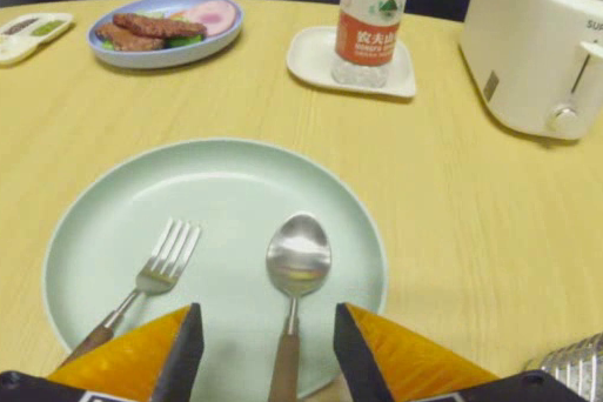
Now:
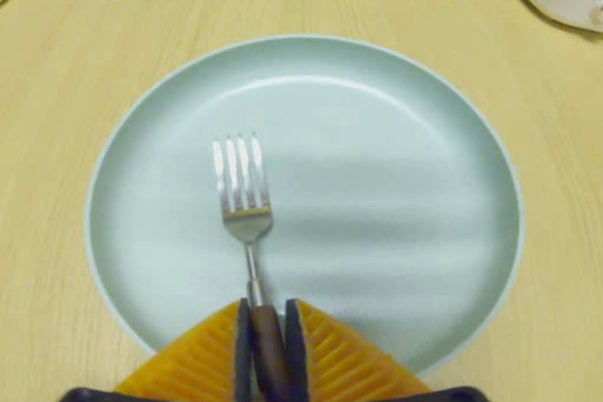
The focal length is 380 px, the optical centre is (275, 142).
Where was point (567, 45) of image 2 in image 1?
[519, 152]
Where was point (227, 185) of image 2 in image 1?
[159, 253]
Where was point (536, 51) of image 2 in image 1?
[481, 157]
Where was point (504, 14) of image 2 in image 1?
[459, 122]
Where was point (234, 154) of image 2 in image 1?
[176, 231]
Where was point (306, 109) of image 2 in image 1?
[233, 203]
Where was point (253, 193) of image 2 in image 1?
[173, 264]
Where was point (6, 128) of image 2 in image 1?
[8, 175]
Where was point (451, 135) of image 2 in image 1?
[350, 237]
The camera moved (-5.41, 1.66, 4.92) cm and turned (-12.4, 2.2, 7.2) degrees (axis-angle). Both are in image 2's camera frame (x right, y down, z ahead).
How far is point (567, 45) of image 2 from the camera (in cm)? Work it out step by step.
In image 1: (519, 152)
Lens distortion: too large to triangulate
Estimated depth: about 26.9 cm
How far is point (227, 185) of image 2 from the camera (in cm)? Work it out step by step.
In image 1: (159, 253)
Lens distortion: too large to triangulate
Estimated depth: about 18.7 cm
